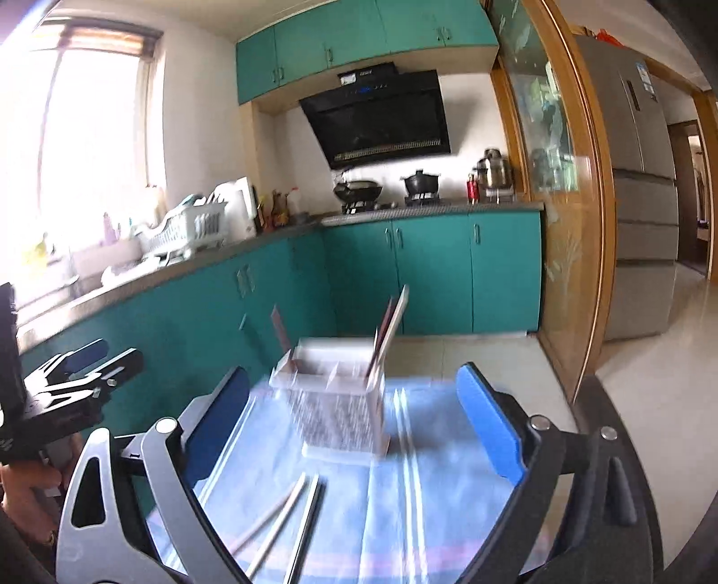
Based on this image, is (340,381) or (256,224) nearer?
(340,381)

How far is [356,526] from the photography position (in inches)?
9.98

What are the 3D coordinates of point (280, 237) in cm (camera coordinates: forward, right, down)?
(118.7, -33.4, -24.0)

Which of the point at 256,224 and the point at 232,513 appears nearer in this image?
the point at 232,513

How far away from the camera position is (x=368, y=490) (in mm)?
307

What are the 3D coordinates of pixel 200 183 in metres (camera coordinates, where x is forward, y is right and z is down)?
(1.319, -0.888, -0.623)

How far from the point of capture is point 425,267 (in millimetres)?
1481

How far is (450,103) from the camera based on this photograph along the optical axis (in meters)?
1.548

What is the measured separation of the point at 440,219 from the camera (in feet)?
4.496

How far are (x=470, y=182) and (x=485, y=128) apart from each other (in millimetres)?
447

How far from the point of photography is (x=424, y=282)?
1512mm

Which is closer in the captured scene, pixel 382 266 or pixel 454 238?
pixel 454 238

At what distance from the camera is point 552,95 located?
2.402 ft

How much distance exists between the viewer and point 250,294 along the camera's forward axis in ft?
3.278

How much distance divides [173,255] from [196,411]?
3.275 ft

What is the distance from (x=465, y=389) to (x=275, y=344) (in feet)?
3.647

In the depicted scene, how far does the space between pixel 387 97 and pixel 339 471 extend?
5.945 ft
